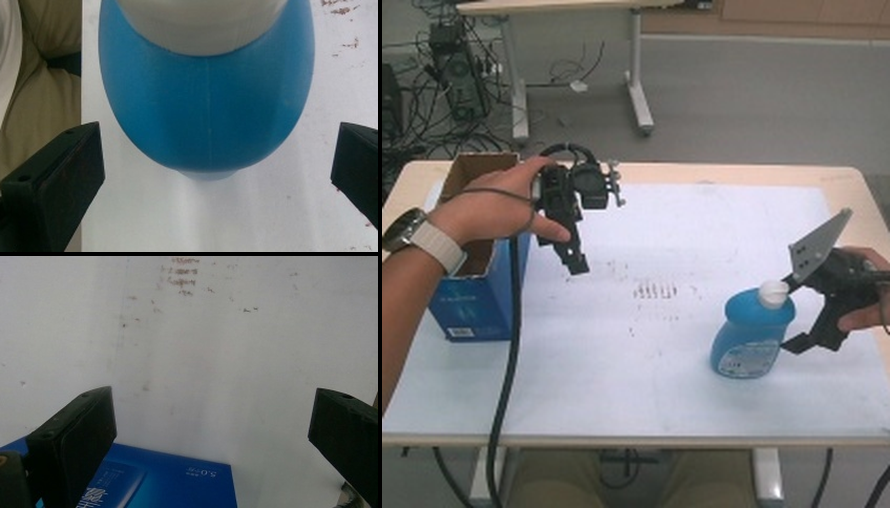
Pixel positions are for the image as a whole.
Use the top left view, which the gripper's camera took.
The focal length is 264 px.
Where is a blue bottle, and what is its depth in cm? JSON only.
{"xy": [209, 94], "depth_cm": 4.9}
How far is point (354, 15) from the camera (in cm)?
23.4
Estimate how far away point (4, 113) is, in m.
0.335
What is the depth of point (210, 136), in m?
0.053
